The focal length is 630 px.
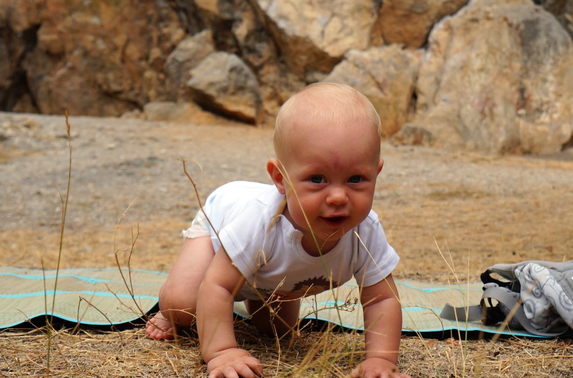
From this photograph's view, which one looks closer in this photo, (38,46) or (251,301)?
(251,301)

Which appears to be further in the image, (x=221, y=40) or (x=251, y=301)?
(x=221, y=40)

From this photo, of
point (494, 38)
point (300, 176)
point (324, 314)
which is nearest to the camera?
point (300, 176)

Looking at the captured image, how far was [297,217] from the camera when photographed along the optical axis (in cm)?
166

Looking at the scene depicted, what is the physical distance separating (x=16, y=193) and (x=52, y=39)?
9.13m

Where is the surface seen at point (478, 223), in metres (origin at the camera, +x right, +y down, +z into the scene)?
(1.39, 0.25, 4.63)

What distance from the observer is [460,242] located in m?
4.03

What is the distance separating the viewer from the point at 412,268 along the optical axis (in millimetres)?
3503

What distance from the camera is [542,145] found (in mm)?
10245

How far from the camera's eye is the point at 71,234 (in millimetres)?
4503

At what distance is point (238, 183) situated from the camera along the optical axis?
219 cm

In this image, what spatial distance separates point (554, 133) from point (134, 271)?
8.96 meters

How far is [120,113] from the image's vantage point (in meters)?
14.5

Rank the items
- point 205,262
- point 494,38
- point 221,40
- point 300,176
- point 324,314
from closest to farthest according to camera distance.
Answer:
1. point 300,176
2. point 205,262
3. point 324,314
4. point 494,38
5. point 221,40

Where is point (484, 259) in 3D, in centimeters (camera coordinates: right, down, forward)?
(109, 39, 353)

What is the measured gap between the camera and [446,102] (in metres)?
10.3

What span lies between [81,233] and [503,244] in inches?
113

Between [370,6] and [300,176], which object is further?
[370,6]

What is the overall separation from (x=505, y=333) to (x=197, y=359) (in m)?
1.02

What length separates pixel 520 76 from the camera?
1041 cm

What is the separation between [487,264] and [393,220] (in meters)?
1.46

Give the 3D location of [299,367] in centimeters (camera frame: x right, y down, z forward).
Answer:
(3, 40, 144)

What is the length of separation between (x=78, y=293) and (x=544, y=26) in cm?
993
